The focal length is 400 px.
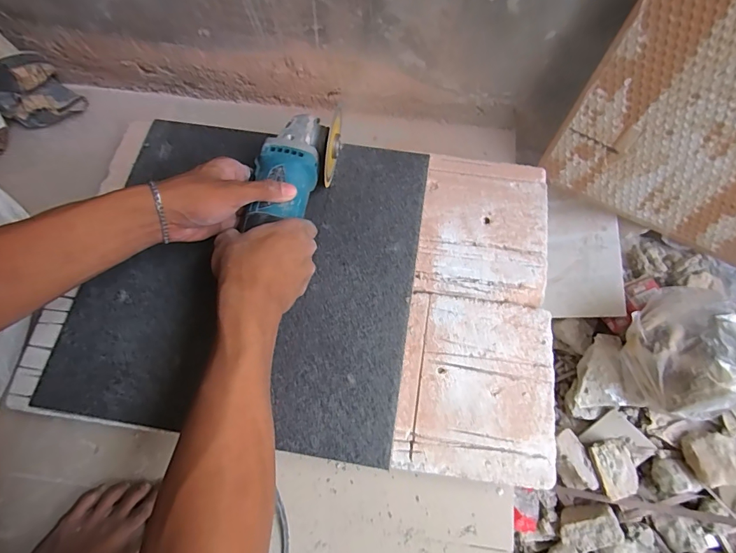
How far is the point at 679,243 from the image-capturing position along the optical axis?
1.871 feet

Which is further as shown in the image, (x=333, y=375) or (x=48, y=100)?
(x=48, y=100)

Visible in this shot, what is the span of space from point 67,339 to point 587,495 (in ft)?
2.23

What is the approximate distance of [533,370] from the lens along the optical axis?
0.45m

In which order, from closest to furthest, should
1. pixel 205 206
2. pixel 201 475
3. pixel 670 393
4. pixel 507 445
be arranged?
pixel 201 475 < pixel 205 206 < pixel 507 445 < pixel 670 393

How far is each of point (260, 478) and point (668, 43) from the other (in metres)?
0.58

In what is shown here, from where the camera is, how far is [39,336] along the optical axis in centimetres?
45.8

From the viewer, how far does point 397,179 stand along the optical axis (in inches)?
20.59

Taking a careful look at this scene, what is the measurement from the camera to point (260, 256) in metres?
0.35

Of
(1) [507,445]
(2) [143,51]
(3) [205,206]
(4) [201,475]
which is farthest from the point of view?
(2) [143,51]

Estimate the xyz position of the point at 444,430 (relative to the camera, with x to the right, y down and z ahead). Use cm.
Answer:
(8.2, 16.7, 42.8)

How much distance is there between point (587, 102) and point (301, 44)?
384mm

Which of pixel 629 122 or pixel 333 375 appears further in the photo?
pixel 629 122

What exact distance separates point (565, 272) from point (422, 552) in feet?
1.42

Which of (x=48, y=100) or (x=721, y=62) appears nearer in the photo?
(x=721, y=62)

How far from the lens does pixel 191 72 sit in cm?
60.9

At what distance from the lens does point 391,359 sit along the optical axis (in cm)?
44.4

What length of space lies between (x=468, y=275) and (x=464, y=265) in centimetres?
1.3

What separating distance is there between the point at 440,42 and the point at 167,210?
412 mm

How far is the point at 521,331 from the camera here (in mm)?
464

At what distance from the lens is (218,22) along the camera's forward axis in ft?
1.73

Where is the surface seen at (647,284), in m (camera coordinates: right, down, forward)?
(0.397, 0.011, 0.563)

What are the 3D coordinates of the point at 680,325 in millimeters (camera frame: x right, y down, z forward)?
(359, 57, 454)
